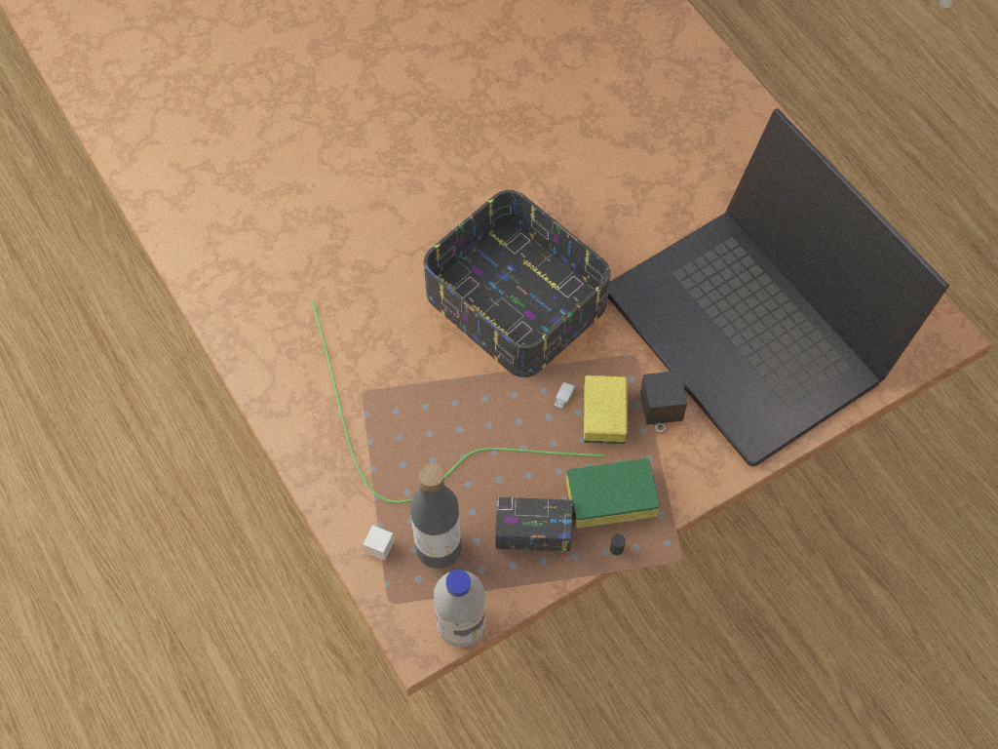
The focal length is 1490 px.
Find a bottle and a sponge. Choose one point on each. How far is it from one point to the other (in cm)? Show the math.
Bottle: pixel (435, 519), depth ≈ 181.4 cm
Sponge: pixel (605, 410), depth ≈ 202.0 cm
Offset in the image plane ≈ 25.7 cm
Depth offset = 202.0 − 181.4 = 20.6 cm
Straight-line distance = √(offset in the image plane² + depth offset²) = √(25.7² + 20.6²) = 32.9 cm
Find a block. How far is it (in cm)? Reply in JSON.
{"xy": [378, 542], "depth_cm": 193.3}
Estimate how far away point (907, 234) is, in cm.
301.0
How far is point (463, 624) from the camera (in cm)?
182.0
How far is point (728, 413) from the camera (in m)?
2.041
